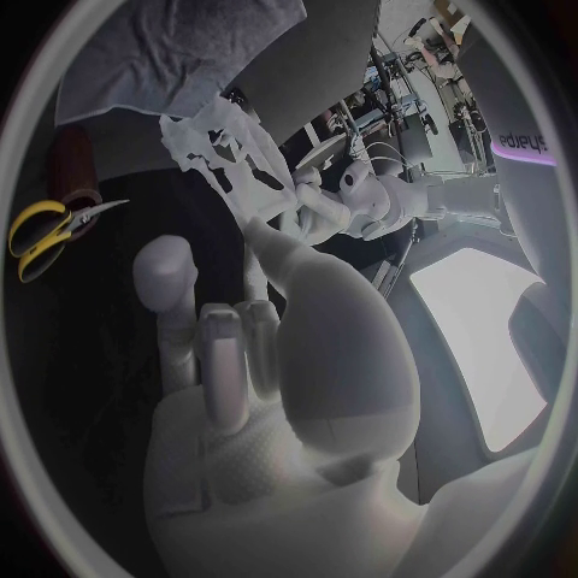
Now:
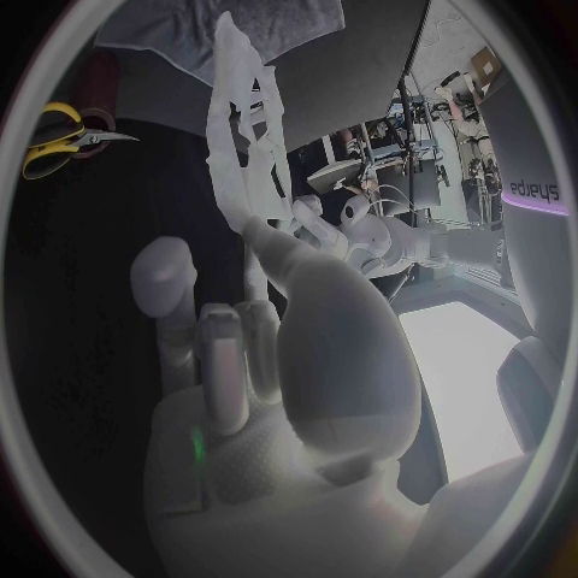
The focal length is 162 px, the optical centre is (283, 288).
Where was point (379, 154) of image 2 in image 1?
[363, 123]
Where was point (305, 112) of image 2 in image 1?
[282, 109]
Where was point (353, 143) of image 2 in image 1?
[334, 119]
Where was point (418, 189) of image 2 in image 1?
[408, 147]
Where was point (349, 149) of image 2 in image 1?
[332, 127]
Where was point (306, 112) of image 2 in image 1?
[283, 108]
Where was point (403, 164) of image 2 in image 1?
[388, 126]
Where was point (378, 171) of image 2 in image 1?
[365, 139]
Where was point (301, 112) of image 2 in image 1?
[278, 110]
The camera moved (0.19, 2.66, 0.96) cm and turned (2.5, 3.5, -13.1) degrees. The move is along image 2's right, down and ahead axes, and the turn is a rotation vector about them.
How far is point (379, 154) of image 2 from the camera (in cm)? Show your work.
Match in image 1: (363, 123)
Lens distortion: too large to triangulate
Estimated depth ≈ 92.0 cm
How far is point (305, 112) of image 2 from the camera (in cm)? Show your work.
Match in image 1: (282, 109)
Lens distortion: too large to triangulate
Estimated depth ≈ 39.5 cm
